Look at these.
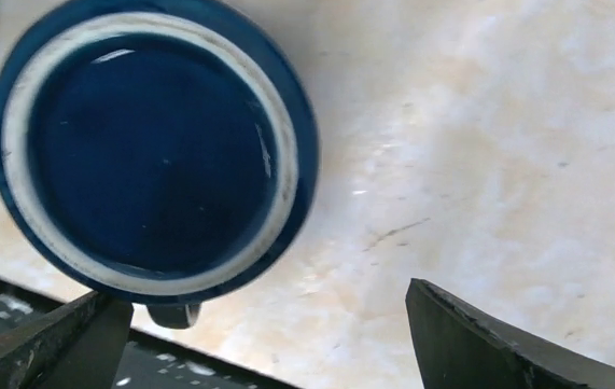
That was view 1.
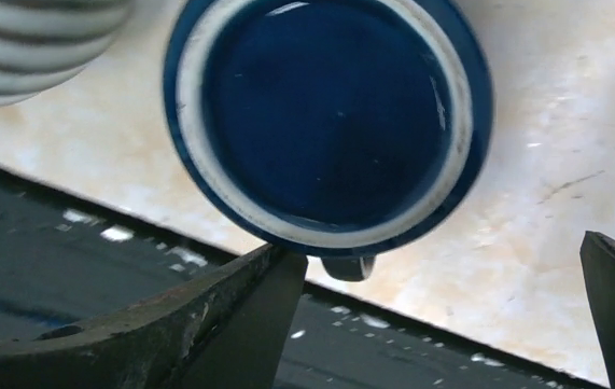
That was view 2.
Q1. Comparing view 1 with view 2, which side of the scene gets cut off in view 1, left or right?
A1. left

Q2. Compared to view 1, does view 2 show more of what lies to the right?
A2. no

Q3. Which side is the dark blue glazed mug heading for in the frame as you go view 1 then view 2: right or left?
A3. right

